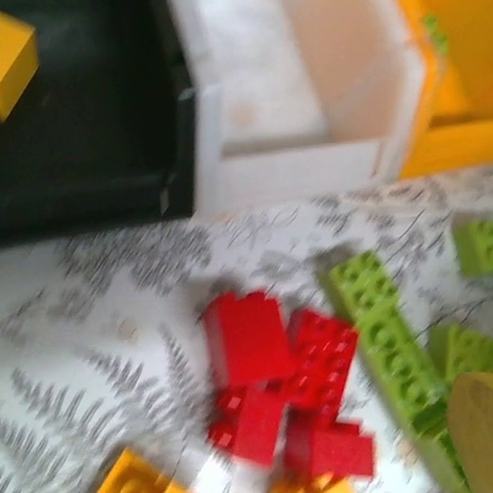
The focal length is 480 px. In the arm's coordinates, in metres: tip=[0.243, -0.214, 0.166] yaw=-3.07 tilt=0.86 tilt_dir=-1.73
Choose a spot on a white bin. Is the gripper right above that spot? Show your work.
White bin: at (295, 162)
Spot straight below the gripper: (128, 408)
Gap right in the picture ≈ 0.075 m
Gap up in the picture ≈ 0.117 m
Picture right, in the arm's axes = (cos(yaw), sin(yaw)) = (cos(-3.07), sin(-3.07)) = (-0.997, -0.072)
Picture up, in the arm's axes = (-sin(yaw), cos(yaw)) = (0.072, -0.997)
Move = gap right × picture right + gap up × picture up = 0.075 × (-0.997, -0.072) + 0.117 × (0.072, -0.997) = (-0.066, -0.122) m
Target = tip + move = (0.243, -0.214) + (-0.066, -0.122) = (0.177, -0.336) m
Distance to move = √((-0.066)² + (-0.122)²) = 0.139 m
Lined up (within 0.02 m)? 0.139 ≥ 0.02, so no
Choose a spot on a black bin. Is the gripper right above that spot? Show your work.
Black bin: at (47, 191)
Spot straight below the gripper: (128, 408)
Gap right in the picture ≈ -0.044 m
Gap up in the picture ≈ 0.087 m
Picture right, in the arm's axes = (cos(yaw), sin(yaw)) = (cos(-3.07), sin(-3.07)) = (-0.997, -0.072)
Picture up, in the arm's axes = (-sin(yaw), cos(yaw)) = (0.072, -0.997)
Move = gap right × picture right + gap up × picture up = -0.044 × (-0.997, -0.072) + 0.087 × (0.072, -0.997) = (0.050, -0.084) m
Target = tip + move = (0.243, -0.214) + (0.050, -0.084) = (0.293, -0.298) m
Distance to move = √(0.050² + (-0.084)²) = 0.098 m
Lined up (within 0.02 m)? 0.098 ≥ 0.02, so no
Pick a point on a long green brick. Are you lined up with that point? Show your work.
Long green brick: at (388, 345)
Spot straight below the gripper: (128, 408)
Gap right in the picture ≈ 0.139 m
Gap up in the picture ≈ 0.030 m
Picture right, in the arm's axes = (cos(yaw), sin(yaw)) = (cos(-3.07), sin(-3.07)) = (-0.997, -0.072)
Picture up, in the arm's axes = (-sin(yaw), cos(yaw)) = (0.072, -0.997)
Move = gap right × picture right + gap up × picture up = 0.139 × (-0.997, -0.072) + 0.030 × (0.072, -0.997) = (-0.136, -0.040) m
Target = tip + move = (0.243, -0.214) + (-0.136, -0.040) = (0.107, -0.254) m
Distance to move = √((-0.136)² + (-0.040)²) = 0.142 m
Lined up (within 0.02 m)? 0.142 ≥ 0.02, so no
